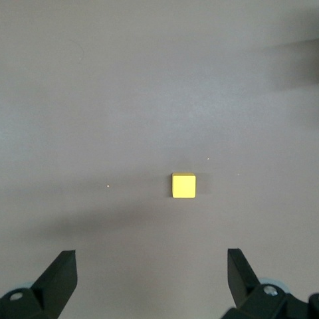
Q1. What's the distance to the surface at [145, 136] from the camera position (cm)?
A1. 60.1cm

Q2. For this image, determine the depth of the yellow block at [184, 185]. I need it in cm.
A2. 57.3cm

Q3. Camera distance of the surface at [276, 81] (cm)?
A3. 57.9cm

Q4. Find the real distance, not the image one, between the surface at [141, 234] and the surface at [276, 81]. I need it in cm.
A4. 47.9cm

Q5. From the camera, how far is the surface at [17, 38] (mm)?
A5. 585mm

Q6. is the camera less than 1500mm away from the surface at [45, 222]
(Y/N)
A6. Y

